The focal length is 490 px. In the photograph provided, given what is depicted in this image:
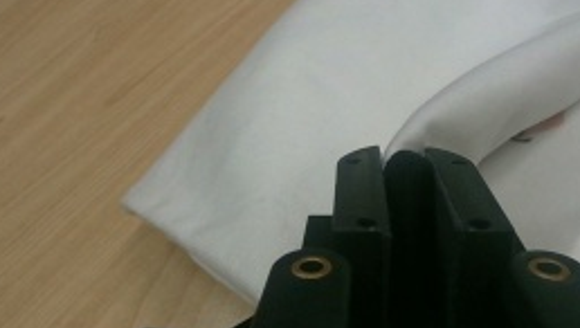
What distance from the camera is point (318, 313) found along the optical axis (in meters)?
0.061

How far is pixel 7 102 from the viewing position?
284 millimetres

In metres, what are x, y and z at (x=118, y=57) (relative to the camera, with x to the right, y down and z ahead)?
(-0.093, -0.059, 0.279)

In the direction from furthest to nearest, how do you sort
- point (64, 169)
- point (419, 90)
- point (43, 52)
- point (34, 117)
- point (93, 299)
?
point (43, 52) > point (34, 117) > point (64, 169) > point (93, 299) > point (419, 90)

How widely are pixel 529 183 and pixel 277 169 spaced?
0.253 feet

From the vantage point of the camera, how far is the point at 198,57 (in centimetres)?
25.6

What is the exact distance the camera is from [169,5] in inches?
11.66

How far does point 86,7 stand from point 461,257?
318mm

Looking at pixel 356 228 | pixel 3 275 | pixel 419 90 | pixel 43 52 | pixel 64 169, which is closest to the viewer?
pixel 356 228

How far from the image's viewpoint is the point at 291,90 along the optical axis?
0.172m

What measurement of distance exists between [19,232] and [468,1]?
20.8cm

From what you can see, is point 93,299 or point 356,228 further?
point 93,299

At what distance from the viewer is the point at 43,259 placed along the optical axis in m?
0.207

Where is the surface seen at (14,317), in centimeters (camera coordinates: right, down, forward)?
(-10.0, 5.6, 19.5)

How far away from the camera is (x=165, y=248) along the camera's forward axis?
0.191 metres

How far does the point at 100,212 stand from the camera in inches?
8.37

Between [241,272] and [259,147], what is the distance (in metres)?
0.045

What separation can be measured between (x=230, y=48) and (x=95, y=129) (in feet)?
0.248

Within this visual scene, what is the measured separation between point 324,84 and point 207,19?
130 mm

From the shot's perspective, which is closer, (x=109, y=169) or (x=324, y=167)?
(x=324, y=167)

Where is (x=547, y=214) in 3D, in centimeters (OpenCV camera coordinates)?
(7.4, 1.5, 13.2)

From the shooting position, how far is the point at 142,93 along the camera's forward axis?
0.252m

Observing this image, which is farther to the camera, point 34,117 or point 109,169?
point 34,117
